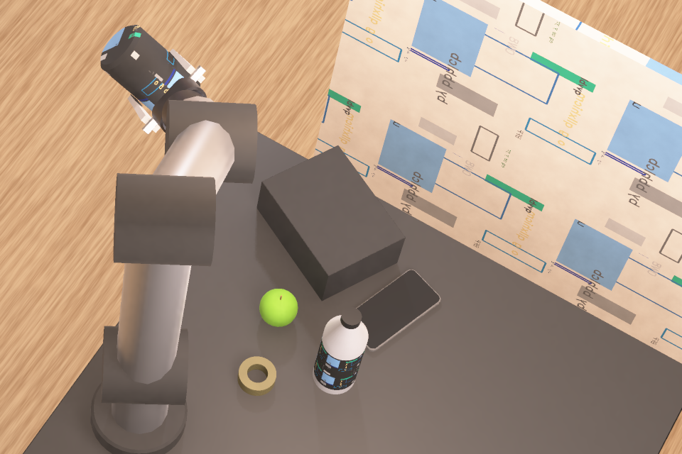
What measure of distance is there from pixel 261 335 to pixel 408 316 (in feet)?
0.771

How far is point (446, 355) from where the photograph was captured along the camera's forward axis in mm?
3133

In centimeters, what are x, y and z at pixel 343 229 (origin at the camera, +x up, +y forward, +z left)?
(-0.4, 312.8, -0.4)

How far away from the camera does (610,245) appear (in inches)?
143.73

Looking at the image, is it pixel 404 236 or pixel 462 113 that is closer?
pixel 404 236

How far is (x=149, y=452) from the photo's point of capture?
2.948 m

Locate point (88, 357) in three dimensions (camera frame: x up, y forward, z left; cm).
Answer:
(-25.3, 389.6, 49.1)

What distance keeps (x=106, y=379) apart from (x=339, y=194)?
55.3 cm

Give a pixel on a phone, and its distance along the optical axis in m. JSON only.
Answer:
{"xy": [396, 308], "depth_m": 3.155}

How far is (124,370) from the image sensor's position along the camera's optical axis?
2.794 meters

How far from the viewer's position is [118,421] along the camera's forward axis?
9.676 feet

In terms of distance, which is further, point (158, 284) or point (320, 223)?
point (320, 223)

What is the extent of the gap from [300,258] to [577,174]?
63.6 cm

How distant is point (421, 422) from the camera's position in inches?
120.77

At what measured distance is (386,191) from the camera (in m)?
3.892

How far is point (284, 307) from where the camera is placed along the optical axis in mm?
3077

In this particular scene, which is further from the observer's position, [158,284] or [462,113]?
[462,113]

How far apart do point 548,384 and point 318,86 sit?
1.344m
